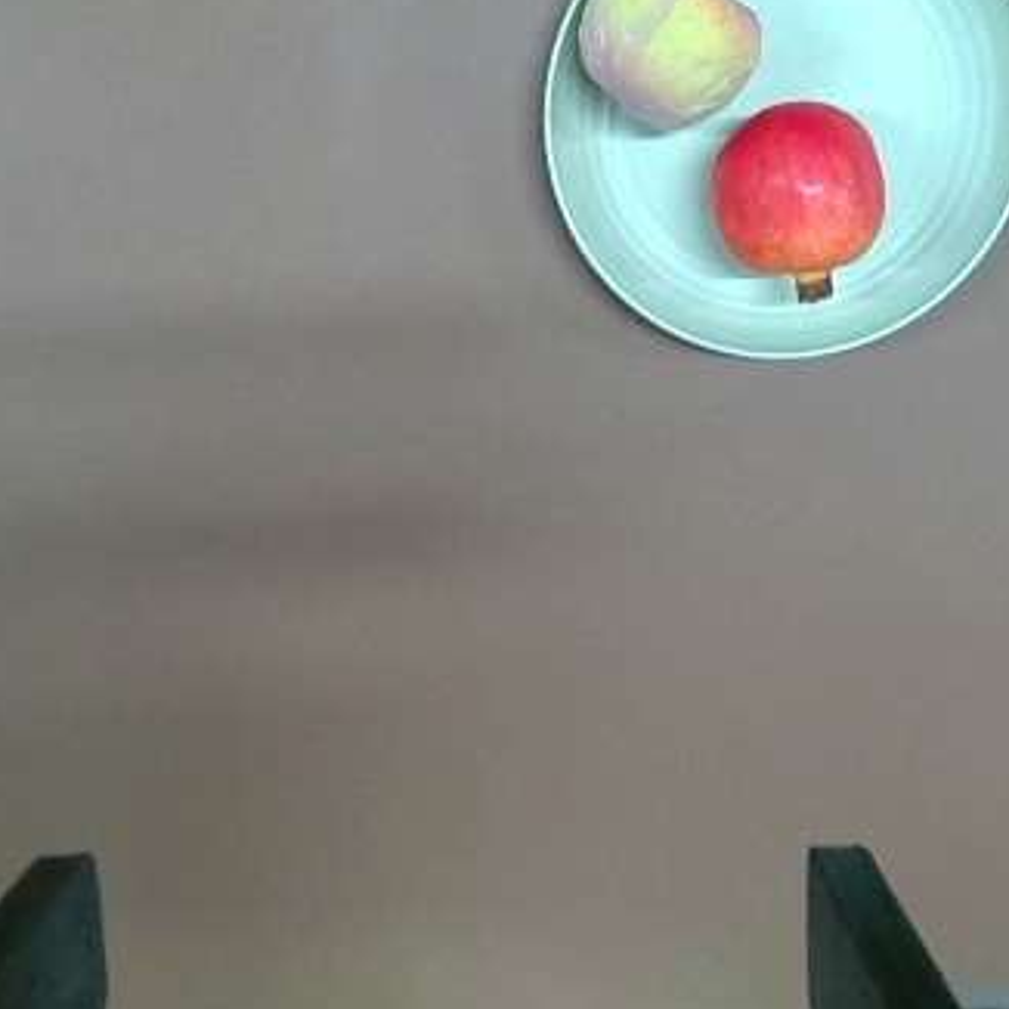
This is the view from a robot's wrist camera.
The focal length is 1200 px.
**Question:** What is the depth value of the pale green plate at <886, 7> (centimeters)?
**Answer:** 54.8

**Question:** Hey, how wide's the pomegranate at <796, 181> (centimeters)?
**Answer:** 7.6

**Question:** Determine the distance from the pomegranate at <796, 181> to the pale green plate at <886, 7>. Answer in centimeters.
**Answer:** 10.9

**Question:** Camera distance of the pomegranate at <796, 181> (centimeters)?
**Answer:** 50.9

